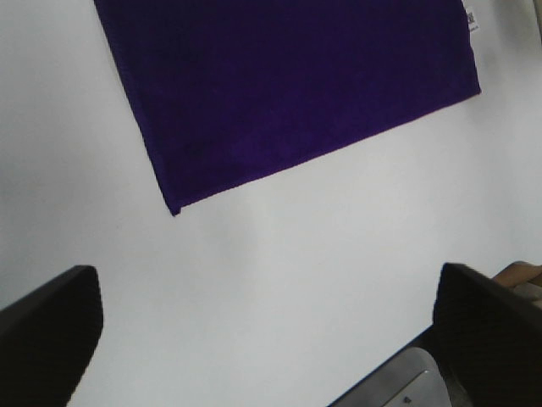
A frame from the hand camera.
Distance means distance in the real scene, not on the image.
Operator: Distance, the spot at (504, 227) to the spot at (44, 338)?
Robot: 419 mm.
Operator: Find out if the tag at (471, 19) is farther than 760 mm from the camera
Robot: No.
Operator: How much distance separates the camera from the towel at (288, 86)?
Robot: 291 mm.
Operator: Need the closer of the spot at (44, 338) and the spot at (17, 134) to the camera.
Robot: The spot at (44, 338).
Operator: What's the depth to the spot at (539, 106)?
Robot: 458 mm.
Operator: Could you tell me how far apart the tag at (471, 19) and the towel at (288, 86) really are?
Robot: 232 mm.
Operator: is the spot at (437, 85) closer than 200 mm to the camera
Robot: No.
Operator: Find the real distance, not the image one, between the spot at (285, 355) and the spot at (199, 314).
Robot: 67 mm.
